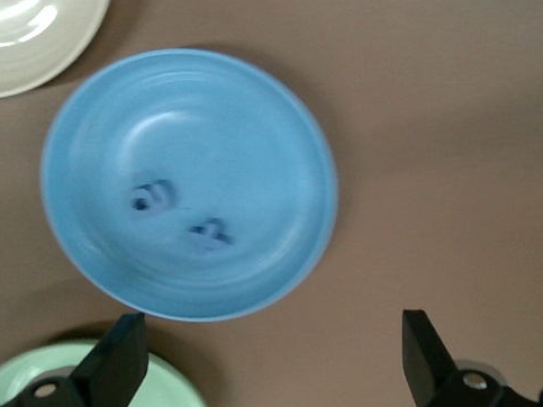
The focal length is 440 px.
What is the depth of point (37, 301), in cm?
34.9
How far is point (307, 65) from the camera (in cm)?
29.9
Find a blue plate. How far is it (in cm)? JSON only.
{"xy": [278, 114], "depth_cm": 29.5}
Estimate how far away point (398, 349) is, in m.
0.371
